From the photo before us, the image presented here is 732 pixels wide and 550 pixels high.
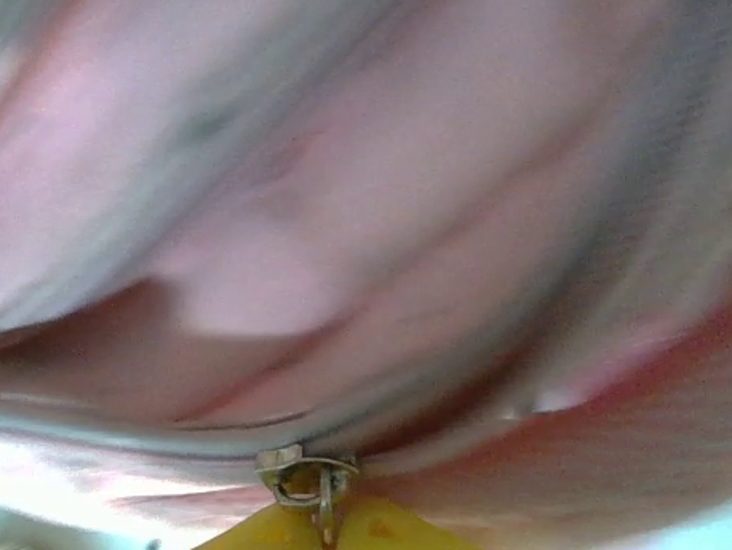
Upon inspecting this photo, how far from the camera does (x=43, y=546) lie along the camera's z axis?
0.197 meters

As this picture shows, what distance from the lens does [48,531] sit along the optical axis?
19.6cm

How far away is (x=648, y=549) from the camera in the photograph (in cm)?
13.2

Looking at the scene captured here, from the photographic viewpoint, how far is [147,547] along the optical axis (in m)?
0.182

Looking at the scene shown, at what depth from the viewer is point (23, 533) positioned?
200 millimetres

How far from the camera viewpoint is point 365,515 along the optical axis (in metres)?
0.082

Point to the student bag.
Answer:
(283, 218)
